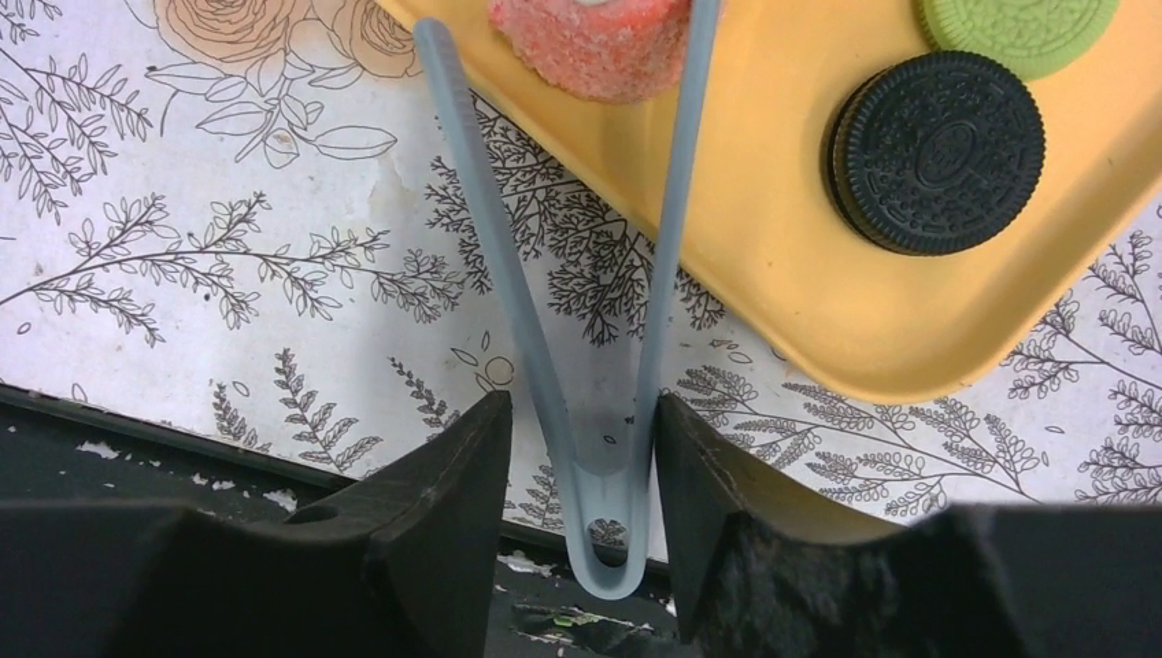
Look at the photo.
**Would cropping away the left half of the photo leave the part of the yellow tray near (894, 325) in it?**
yes

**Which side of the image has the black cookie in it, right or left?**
right

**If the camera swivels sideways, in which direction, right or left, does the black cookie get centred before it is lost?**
right

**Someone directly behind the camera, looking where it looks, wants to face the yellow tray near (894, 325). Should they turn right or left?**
right

